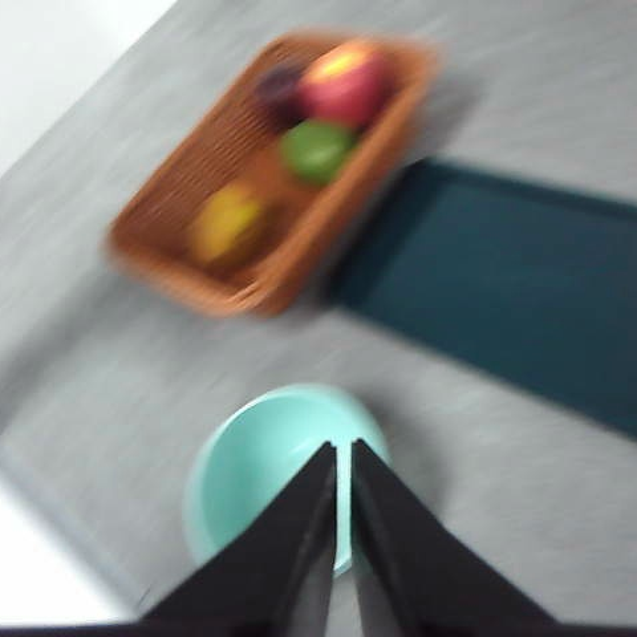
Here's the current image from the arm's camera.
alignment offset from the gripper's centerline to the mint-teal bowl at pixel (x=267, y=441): left by 2.0 inches, down by 5.9 inches
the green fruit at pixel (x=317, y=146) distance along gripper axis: 15.6 inches
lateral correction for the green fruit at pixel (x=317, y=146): left
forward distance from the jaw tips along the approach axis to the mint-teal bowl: 9.4 inches
